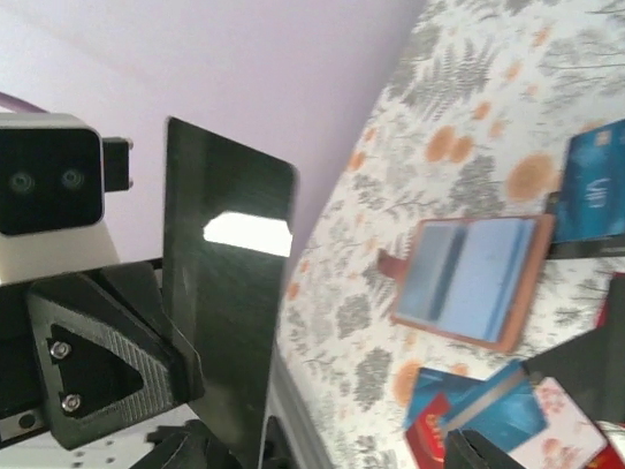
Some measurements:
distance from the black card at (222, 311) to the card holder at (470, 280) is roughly 30.1 centimeters
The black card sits 12.7 centimeters from the camera.
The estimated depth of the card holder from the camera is 39.2 centimeters.
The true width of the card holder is 10.1 centimeters.
